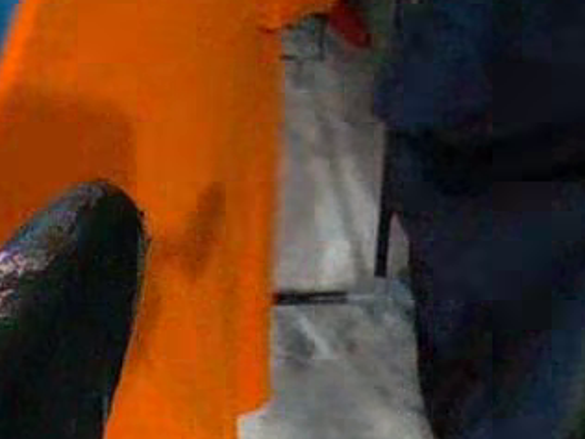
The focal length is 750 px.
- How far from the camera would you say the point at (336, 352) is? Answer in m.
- It's 1.012m away.
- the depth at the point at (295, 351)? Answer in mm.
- It's about 1009mm away.
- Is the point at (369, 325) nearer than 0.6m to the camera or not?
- No.
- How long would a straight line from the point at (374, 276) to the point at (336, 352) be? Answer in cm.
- ~15.2cm
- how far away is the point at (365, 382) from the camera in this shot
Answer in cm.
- That's 98.1cm.
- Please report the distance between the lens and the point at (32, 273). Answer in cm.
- 7.6cm from the camera.
